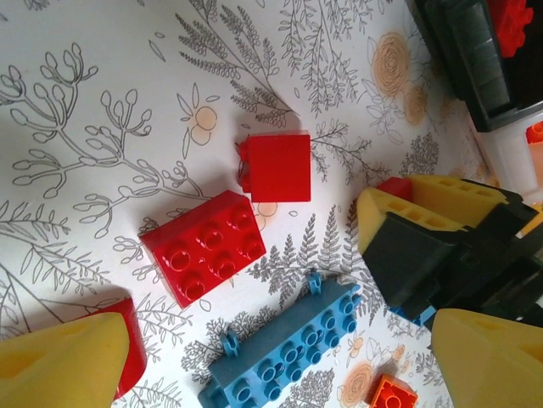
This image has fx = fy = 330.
Judging by the picture, is the red studded brick near <204, 246> right of the gripper or left of it?
Answer:
left
To put the red studded brick near <204, 246> where the long blue brick near <288, 353> is, should it go right or left in the photo?
Answer:
right
In the image, is the long blue brick near <288, 353> up or down from the red studded brick near <204, 246>?
Answer:
down
